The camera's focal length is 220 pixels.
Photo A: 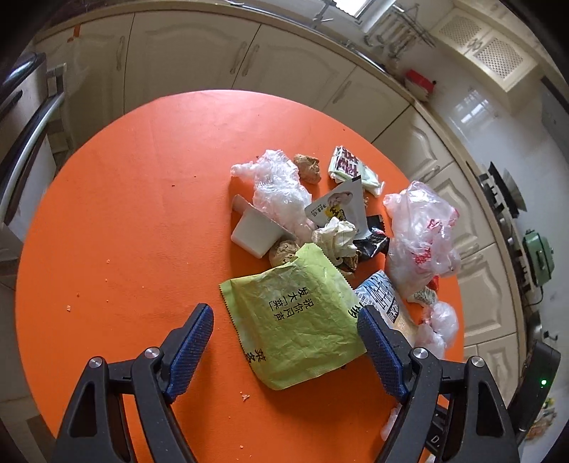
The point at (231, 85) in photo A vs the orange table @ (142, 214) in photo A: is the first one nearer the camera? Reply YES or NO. NO
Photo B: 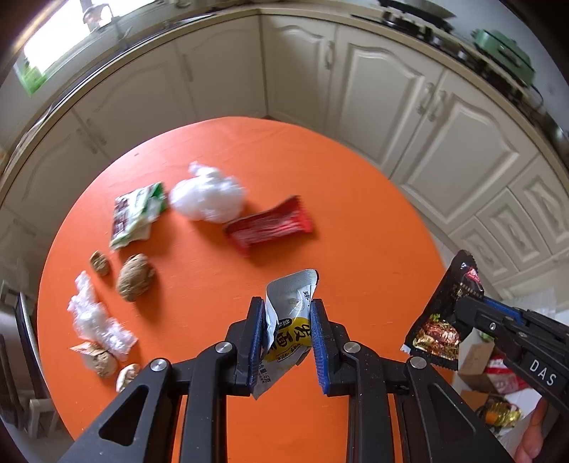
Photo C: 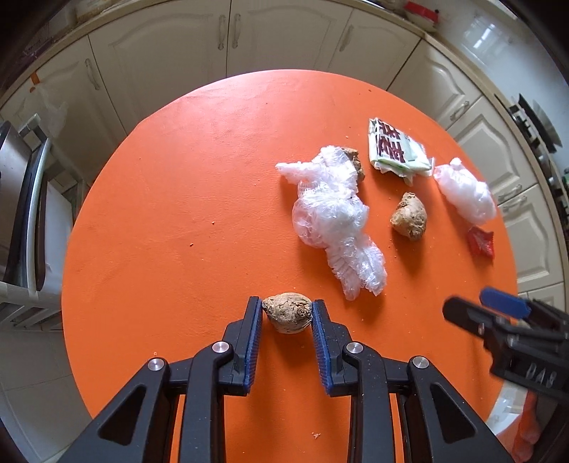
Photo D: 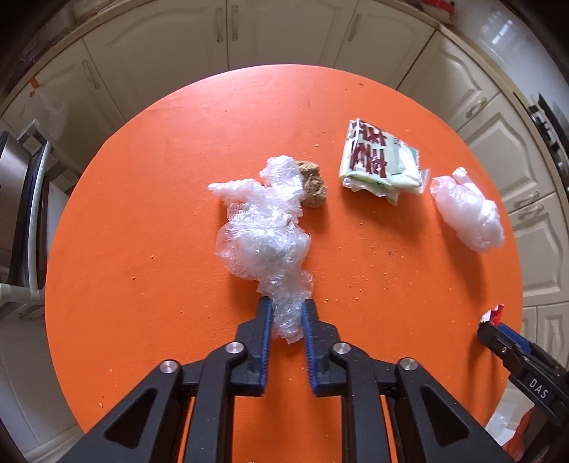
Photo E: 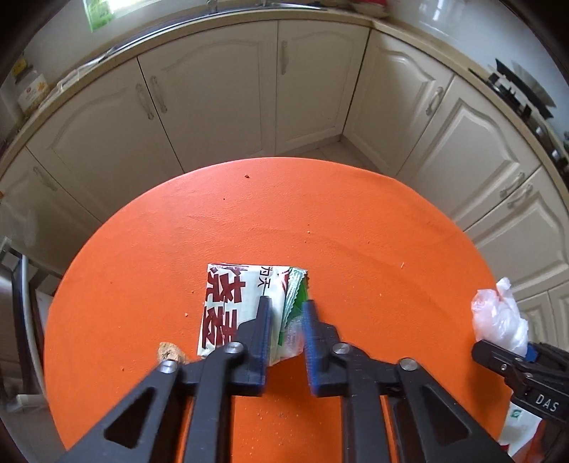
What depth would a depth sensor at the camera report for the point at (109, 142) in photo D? ~14.2 centimetres
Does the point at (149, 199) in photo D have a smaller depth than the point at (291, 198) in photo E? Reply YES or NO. YES
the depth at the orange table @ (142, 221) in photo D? ~13.2 centimetres
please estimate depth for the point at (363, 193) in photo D ~15.7 centimetres
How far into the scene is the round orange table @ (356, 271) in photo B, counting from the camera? ~18.0 centimetres
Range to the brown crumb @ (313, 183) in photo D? ~13.5 centimetres
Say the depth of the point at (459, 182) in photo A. ~71.5 centimetres
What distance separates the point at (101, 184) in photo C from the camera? ~13.2 centimetres
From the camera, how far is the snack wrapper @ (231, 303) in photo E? ~12.0 centimetres
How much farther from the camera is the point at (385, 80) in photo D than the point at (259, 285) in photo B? 58.0 centimetres
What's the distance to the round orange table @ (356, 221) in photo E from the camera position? ~18.2 centimetres
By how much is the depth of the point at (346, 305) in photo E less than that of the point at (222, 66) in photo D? 38.9 centimetres
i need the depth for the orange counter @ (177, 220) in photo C ~13.8 centimetres
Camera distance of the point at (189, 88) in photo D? ~16.3 centimetres
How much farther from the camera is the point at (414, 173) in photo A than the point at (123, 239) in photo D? 79.5 centimetres
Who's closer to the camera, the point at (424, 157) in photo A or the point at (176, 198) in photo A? the point at (176, 198) in photo A
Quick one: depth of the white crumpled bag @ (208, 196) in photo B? ~16.4 centimetres
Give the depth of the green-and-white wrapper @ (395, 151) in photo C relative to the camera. ~17.3 centimetres
